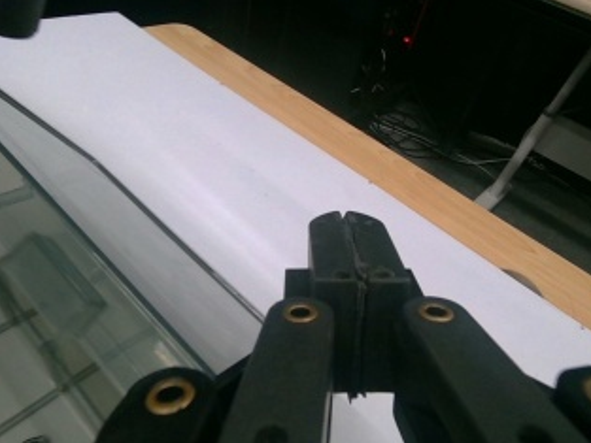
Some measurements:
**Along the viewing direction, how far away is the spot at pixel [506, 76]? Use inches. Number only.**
60.7

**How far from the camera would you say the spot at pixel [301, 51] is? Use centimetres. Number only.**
141.6

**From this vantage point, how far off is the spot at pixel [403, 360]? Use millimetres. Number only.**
71

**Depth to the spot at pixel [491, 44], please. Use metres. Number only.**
1.376

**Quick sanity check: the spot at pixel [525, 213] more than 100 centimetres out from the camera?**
yep

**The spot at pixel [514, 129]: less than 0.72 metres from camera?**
nope

